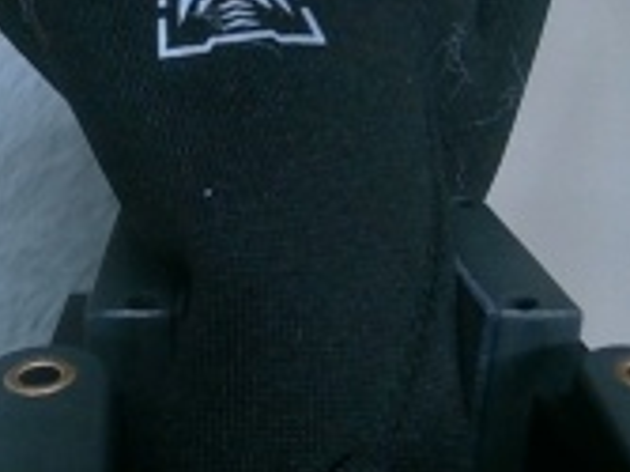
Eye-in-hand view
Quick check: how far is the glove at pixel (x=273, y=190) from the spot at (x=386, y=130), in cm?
Somewhere around 1.5 cm.
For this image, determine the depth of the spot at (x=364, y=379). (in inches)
3.2 in from the camera.
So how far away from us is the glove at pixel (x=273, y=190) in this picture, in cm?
8.8 cm, roughly.
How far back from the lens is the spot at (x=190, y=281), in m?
About 0.086 m from the camera.
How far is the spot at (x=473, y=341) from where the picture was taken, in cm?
Approximately 8.7 cm.
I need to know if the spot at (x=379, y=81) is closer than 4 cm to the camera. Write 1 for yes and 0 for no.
0
